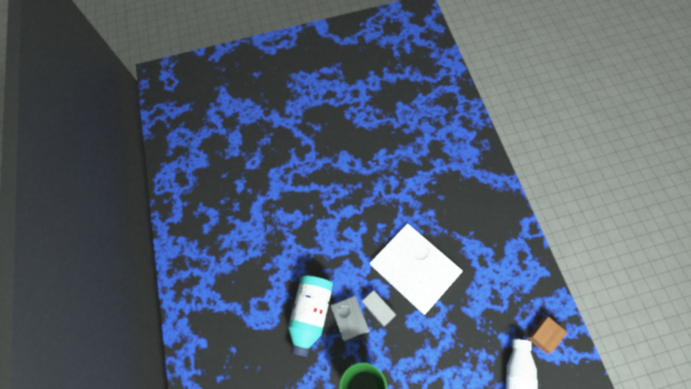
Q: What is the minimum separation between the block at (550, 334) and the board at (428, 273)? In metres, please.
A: Approx. 0.156 metres.
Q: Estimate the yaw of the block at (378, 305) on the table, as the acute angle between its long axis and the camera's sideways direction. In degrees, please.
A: Approx. 49°.
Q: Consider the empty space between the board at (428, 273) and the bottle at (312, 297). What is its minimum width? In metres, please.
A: Approx. 0.081 metres.
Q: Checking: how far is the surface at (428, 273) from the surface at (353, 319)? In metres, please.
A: Approx. 0.161 metres.
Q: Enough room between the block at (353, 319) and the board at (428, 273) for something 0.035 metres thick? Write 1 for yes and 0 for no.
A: 1
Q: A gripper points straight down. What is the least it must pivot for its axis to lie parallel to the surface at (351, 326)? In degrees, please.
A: Approx. 90°.
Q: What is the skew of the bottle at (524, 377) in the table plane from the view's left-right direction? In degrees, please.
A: Approx. 81°.
